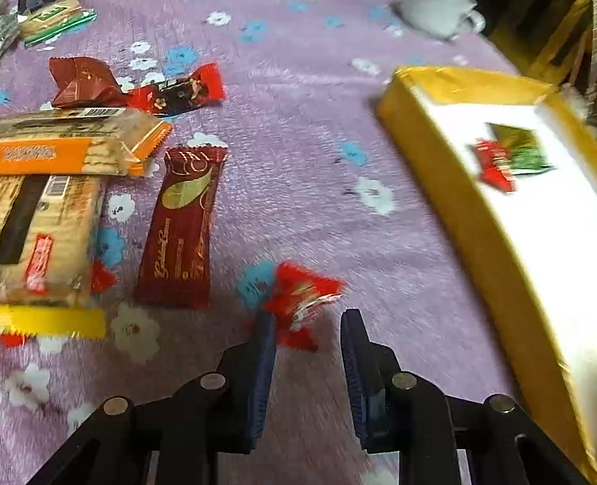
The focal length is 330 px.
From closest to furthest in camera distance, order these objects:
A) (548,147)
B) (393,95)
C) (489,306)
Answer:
(489,306) → (393,95) → (548,147)

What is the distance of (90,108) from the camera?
151 millimetres

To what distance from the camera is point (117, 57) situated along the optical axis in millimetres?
202

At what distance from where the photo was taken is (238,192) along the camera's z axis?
0.551ft

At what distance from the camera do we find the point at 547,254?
0.610 ft

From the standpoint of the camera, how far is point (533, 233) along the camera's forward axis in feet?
0.631

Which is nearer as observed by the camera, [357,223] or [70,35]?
[357,223]

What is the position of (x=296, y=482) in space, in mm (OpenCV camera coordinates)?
(-2, 100, 109)

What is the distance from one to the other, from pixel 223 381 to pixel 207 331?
0.202ft

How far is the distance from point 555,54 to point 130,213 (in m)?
2.259

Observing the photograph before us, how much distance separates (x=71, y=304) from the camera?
94 millimetres

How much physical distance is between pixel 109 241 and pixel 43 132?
68 millimetres

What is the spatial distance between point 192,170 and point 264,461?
139 millimetres

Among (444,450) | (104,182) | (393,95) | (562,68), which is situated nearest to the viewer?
(444,450)

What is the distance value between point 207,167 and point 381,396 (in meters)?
0.132

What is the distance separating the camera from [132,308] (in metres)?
0.130

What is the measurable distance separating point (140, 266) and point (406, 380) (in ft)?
0.394

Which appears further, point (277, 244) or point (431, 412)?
point (277, 244)

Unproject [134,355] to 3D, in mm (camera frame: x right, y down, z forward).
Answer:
(-70, 49, 121)

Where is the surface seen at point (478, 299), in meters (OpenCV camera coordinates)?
(0.104, 0.034, 0.165)

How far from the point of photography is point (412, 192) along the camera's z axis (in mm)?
191

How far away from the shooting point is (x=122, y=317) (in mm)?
127

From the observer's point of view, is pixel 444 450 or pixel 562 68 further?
pixel 562 68
